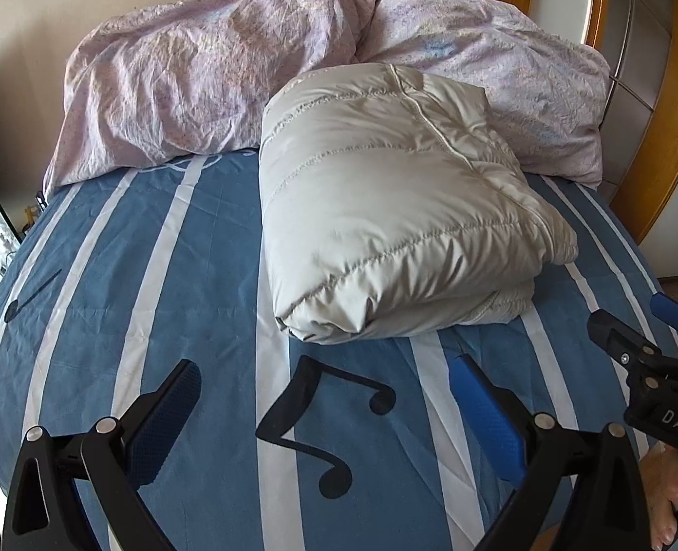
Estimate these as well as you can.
Tell me the distance between the camera and the bed at (141,298). 25.7 cm
In this picture, how far from the camera is the folded puffy jacket at (390,230)? 16.9 cm
In the actual world, the folded puffy jacket at (390,230) is how far from the bed at (141,298)? 25.0 cm
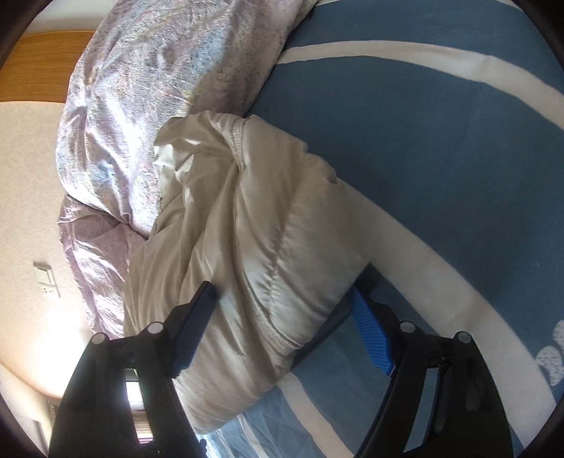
Tell me the distance between the camera and the duvet at (158,105). 20.8 cm
In this picture, how far from the camera is point (165,351)? 6.1 cm
In the actual world, the duvet at (158,105) is how far from point (396,117)? 26.3 cm
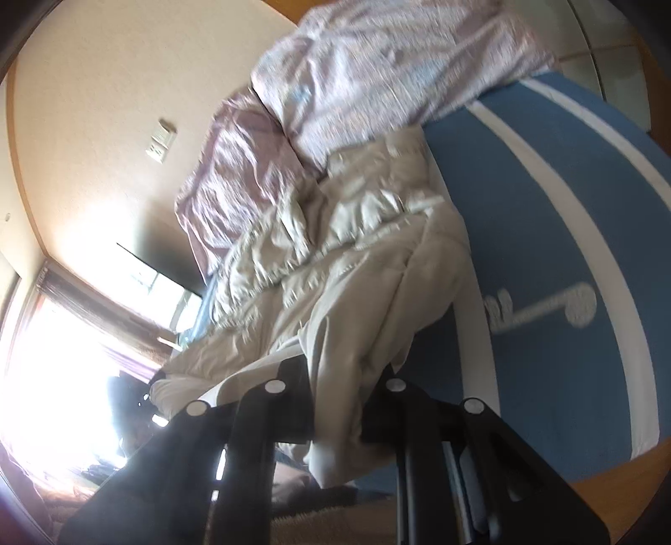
Tell me the distance between the camera and point (302,269). 34.5 cm
In this picture, how far from the camera is point (437,188)? 30.5 cm
In the actual world, point (198,297) is how far from point (302,269)? 121.0 cm
